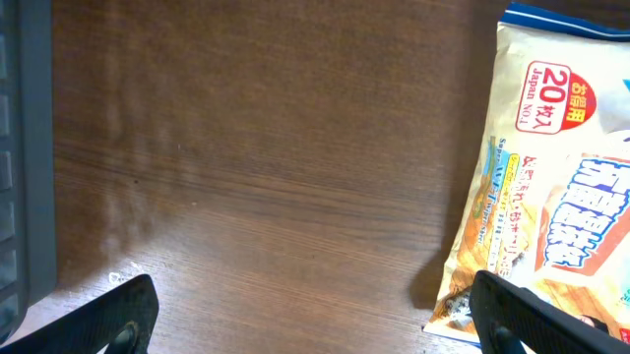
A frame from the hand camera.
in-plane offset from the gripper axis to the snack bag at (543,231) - right: 14.0 cm, down: 4.2 cm
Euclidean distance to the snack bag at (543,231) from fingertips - 17.1 cm
